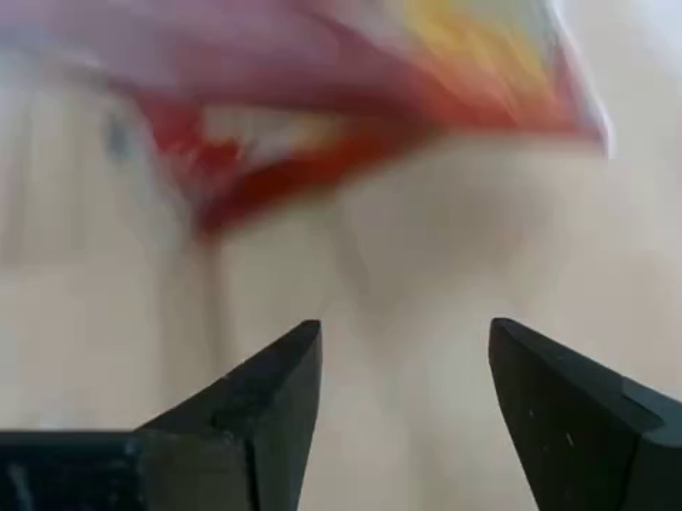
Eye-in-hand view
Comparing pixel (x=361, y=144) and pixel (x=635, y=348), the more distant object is pixel (x=361, y=144).
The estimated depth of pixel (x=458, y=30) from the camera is 223mm.
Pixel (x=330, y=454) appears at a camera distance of 138mm.
